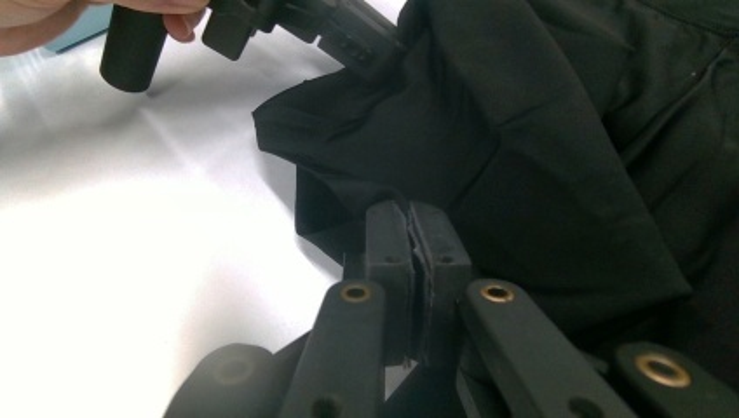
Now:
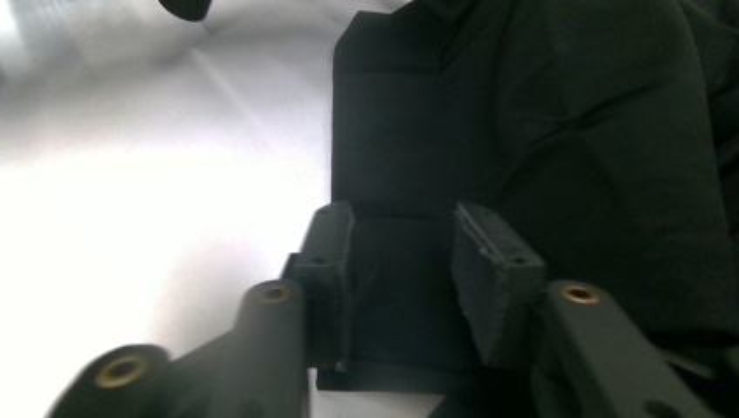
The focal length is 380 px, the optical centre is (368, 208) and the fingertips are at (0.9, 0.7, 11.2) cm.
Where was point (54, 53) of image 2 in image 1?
[17, 117]
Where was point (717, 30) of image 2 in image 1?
[619, 48]
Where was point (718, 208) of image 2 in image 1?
[637, 194]
